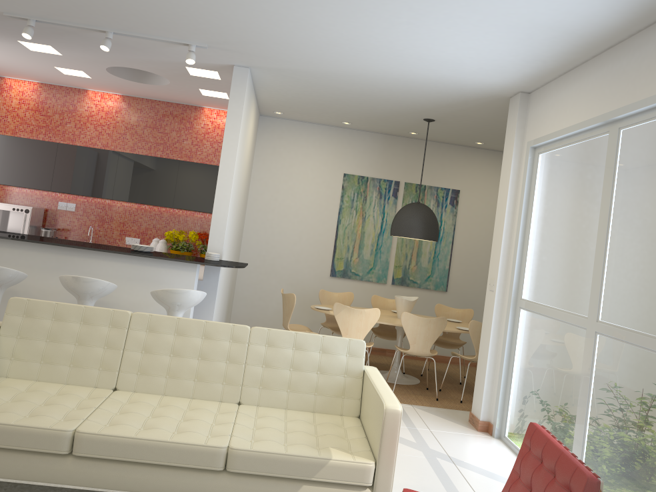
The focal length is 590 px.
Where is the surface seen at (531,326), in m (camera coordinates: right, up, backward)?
(1.73, -0.68, -5.04)

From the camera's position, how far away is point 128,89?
25.8 ft

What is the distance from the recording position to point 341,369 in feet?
13.0

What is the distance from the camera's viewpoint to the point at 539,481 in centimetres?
264

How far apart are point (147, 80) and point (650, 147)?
5.91m

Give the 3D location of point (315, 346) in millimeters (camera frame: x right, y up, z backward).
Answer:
(-82, -668, -3991)

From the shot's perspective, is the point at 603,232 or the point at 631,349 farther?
the point at 603,232

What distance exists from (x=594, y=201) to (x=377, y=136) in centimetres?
465

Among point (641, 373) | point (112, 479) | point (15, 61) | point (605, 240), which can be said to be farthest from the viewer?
point (15, 61)

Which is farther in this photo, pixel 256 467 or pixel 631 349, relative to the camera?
pixel 631 349

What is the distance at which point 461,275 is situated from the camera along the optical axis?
28.5 feet

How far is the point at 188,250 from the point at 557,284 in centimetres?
496

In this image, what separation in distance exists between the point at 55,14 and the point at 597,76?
14.8 ft

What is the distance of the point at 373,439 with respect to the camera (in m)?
3.38

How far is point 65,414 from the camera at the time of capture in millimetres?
3286

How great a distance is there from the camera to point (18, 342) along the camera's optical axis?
3.80 metres

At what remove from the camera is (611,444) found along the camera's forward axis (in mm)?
3719

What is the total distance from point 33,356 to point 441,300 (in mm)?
6015

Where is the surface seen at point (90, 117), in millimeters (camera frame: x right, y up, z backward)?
(-3346, 1817, -8241)

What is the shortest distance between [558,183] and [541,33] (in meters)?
1.33

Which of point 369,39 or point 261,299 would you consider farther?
point 261,299

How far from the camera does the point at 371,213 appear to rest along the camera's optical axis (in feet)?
28.0

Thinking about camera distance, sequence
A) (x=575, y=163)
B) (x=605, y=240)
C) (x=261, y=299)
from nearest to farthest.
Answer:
(x=605, y=240)
(x=575, y=163)
(x=261, y=299)
